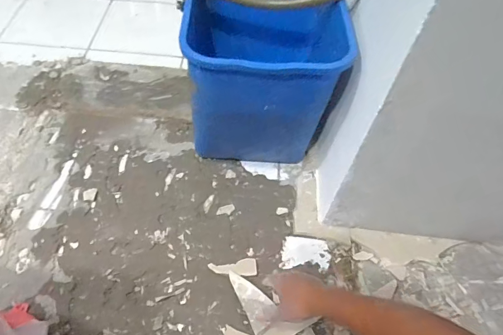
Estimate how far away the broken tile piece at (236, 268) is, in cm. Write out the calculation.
Edges: (208, 268), (256, 262)
Real size ≈ 9.9 cm
Apparent size = √((256 - 208)² + (268 - 262)²) = 48 px
Focal length ≈ 370 px
Distance from the camera = focal length · real size / apparent size = 370 · 9.9 / 48 = 76.3 cm
